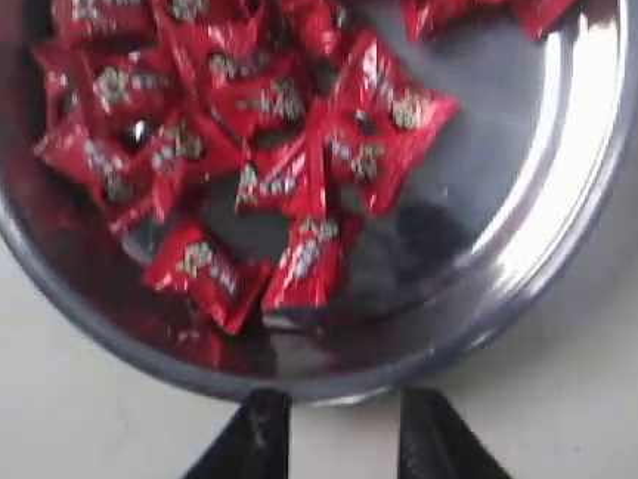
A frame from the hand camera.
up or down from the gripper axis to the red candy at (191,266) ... down
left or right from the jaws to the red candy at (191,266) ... left
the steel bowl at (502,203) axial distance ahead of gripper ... 151 millimetres
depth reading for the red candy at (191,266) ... 266 millimetres
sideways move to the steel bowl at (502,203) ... 58 millimetres right
